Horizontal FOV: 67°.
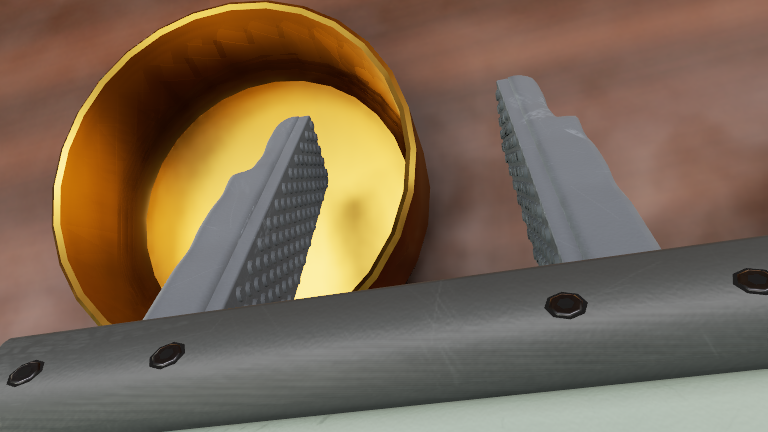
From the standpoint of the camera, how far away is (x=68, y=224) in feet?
0.62

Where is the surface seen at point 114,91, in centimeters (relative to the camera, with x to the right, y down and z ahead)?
(-9.4, -4.3, 20.2)

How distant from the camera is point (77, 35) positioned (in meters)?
0.26

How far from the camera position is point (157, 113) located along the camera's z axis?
0.736 feet

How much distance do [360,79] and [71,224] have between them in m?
0.11

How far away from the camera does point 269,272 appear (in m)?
0.13

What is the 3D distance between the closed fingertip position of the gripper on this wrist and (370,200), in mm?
38

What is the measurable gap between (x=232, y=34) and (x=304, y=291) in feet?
0.31

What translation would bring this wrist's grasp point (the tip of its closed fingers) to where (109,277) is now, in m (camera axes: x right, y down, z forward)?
(-0.101, 0.047, 0.015)

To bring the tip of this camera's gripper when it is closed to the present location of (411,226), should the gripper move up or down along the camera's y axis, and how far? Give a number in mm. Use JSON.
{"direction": "down", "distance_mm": 29}

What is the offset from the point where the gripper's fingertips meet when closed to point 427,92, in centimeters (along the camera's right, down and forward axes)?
(0.9, -2.1, 4.0)

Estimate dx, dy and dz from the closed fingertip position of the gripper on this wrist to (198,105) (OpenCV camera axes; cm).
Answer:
(-8.2, -1.8, 5.1)

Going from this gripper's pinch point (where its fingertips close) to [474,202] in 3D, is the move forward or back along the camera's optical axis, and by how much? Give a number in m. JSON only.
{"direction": "forward", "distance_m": 0.025}

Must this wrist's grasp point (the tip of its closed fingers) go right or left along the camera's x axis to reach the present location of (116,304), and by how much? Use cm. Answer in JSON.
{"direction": "left", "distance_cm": 9.5}

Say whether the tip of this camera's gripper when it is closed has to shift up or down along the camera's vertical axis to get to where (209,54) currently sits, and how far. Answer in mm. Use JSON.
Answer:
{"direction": "up", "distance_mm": 34}

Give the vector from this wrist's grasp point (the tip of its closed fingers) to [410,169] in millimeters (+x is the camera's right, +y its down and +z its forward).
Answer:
(0, 13, -16)

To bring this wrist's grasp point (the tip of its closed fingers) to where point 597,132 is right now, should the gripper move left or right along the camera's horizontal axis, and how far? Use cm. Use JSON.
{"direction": "right", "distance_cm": 6.9}

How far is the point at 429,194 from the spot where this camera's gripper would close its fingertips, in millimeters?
28

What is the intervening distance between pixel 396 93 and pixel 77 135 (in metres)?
0.11

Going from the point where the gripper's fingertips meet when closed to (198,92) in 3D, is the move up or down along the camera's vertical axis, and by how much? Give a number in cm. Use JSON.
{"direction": "up", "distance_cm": 2.3}
